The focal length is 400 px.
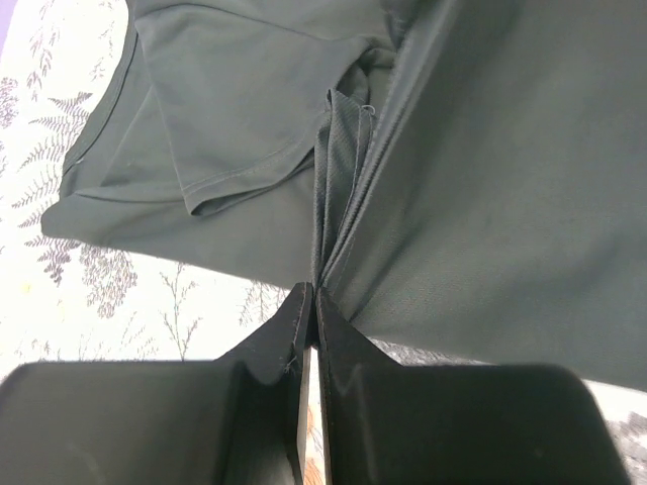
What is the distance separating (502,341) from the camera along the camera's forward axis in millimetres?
199

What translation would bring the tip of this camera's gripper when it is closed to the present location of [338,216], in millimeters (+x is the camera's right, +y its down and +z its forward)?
(10, -30, 11)

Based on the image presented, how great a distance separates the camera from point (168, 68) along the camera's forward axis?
28.2 cm

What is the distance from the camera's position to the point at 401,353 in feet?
0.72

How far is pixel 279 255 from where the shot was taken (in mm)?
251

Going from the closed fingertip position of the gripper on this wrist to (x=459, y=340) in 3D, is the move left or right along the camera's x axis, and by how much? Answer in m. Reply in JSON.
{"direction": "right", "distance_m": 0.076}

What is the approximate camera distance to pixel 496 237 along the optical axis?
203mm

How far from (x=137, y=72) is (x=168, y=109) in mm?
52

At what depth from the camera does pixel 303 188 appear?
24.7cm

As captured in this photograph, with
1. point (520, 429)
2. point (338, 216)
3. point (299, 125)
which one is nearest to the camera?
point (520, 429)

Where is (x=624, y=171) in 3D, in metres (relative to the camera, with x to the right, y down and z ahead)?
(0.151, -0.037, 0.192)

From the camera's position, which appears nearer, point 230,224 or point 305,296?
point 305,296

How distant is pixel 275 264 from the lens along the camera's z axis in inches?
9.89

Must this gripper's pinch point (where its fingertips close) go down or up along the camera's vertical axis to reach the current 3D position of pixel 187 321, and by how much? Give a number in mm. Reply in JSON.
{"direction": "down", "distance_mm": 33}

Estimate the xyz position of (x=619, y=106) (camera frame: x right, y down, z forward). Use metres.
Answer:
(0.151, -0.069, 0.194)

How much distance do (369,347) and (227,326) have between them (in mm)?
187

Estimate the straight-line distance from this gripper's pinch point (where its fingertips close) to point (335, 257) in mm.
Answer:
17

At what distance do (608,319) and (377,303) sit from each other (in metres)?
0.11

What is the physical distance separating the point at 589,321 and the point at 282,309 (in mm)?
163

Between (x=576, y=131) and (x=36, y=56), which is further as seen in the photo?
(x=36, y=56)

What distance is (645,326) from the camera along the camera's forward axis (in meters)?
0.18

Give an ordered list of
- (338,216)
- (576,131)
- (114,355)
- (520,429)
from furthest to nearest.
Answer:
(114,355)
(576,131)
(338,216)
(520,429)

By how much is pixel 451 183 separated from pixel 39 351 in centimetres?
32.6

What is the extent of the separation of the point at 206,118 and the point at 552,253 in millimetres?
227

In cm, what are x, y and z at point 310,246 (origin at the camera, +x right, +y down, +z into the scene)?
(-0.3, 0.0, 24.5)

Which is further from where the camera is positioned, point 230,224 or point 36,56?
point 36,56

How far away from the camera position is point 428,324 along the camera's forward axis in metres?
0.21
